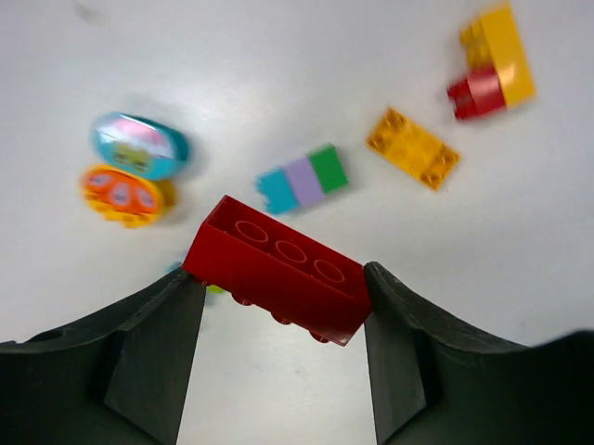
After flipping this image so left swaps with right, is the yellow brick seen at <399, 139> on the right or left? left
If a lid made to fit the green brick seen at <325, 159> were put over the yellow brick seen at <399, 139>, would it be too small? yes
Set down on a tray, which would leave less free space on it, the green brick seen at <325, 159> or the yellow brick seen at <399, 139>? the yellow brick
